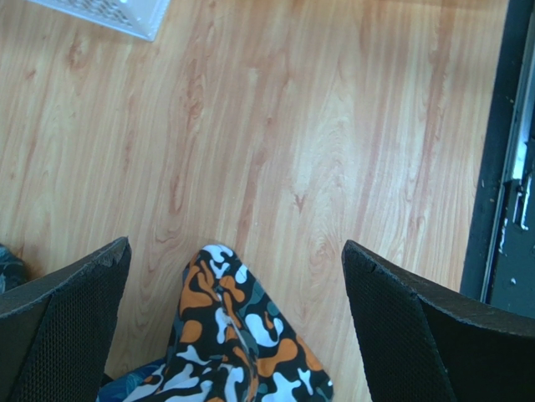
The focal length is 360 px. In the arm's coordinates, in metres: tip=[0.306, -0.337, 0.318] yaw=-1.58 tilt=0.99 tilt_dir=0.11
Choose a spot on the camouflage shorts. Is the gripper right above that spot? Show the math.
Camouflage shorts: pixel (235, 342)
Where the gripper would land: (278, 244)
Gap right in the image ≈ -0.029 m
Gap up in the image ≈ -0.083 m
Image right, in the arm's axes = (cos(yaw), sin(yaw)) = (cos(-1.58), sin(-1.58)) = (-0.009, -1.000)
Image up, in the arm's axes = (-sin(yaw), cos(yaw)) = (1.000, -0.009)
Move = gap right × image right + gap up × image up = -0.029 × (-0.009, -1.000) + (-0.083) × (1.000, -0.009) = (-0.083, 0.030) m
Target = tip + move = (0.306, -0.337) + (-0.083, 0.030) = (0.223, -0.307) m
Distance to move = √((-0.083)² + 0.030²) = 0.088 m
Lined up (within 0.02 m)? 0.088 ≥ 0.02, so no
